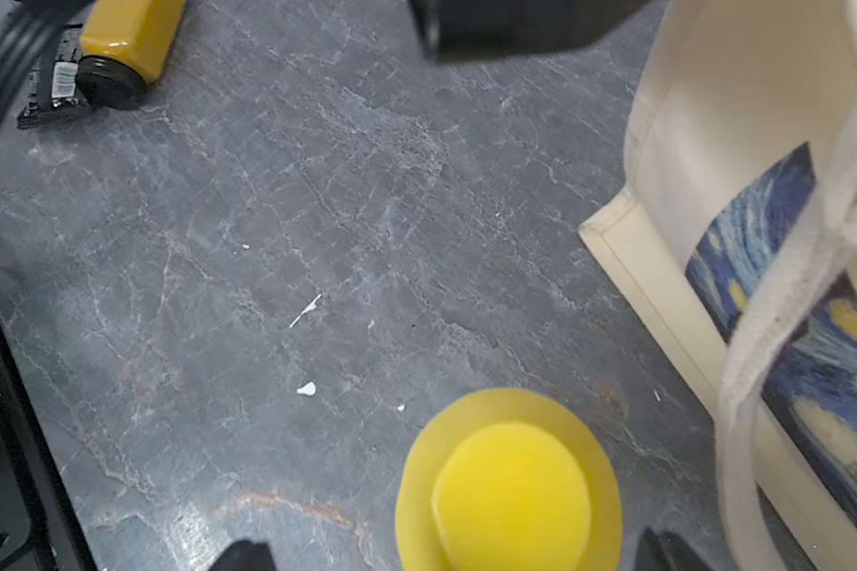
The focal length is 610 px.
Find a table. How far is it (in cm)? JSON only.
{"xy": [260, 260], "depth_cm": 38.9}
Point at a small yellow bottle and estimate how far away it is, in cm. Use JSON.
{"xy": [511, 514], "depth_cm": 10.5}
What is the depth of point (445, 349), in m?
0.359
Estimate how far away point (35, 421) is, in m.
0.362
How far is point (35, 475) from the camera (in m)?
0.344
